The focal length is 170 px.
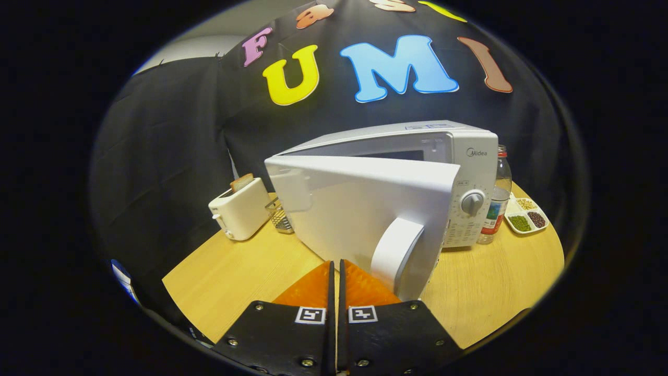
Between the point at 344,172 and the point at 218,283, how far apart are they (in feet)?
1.501

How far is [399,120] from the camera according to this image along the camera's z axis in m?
0.477

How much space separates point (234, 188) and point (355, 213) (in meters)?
0.478

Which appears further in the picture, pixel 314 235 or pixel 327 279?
pixel 314 235

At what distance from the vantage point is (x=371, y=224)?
0.470ft

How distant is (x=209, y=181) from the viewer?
2.551ft

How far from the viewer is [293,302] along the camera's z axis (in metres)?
0.076

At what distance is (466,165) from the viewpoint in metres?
0.168

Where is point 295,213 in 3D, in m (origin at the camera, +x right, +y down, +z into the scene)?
(-0.081, 0.041, 0.309)

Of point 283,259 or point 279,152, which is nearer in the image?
point 283,259

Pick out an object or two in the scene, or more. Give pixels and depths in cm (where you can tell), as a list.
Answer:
- wire rack [280,215]
- white microwave [449,152]: 17.4 cm
- round wooden table [491,292]
- plastic bottle [497,200]
- curved white handle [394,250]: 10.1 cm
- white toaster [241,209]: 47.6 cm

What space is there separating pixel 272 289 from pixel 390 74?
0.733 metres

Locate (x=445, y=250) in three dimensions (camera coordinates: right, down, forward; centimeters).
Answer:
(20.3, 12.1, 26.2)

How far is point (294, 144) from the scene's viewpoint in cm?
69.7

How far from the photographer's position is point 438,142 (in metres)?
0.196

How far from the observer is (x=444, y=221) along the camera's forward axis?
8.9 centimetres

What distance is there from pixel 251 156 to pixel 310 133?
1.329 feet

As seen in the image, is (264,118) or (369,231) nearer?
(369,231)
